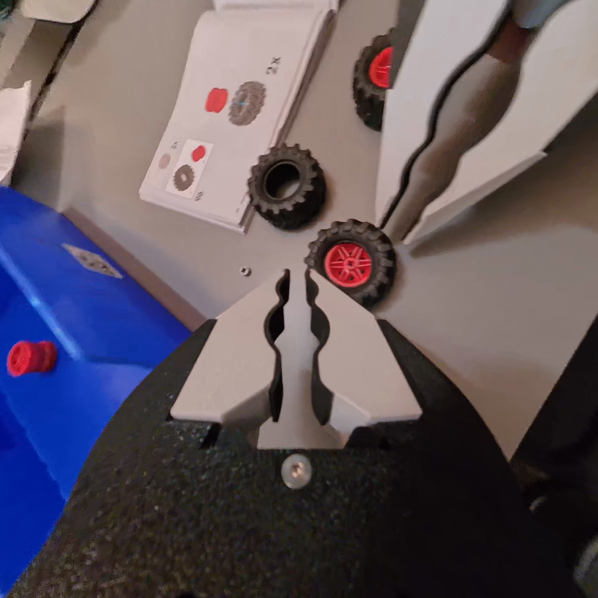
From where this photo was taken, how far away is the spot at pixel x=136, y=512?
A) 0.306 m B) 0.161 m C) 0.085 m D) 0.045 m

D) 0.045 m

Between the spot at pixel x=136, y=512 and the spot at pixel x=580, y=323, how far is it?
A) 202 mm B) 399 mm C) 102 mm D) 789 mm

A) 202 mm

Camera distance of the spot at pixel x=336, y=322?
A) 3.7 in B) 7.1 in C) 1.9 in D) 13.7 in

A) 3.7 in

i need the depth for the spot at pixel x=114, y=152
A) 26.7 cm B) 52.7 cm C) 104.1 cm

A) 26.7 cm

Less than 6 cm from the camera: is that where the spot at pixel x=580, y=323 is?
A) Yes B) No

B) No

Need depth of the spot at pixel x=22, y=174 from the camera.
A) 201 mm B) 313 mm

B) 313 mm

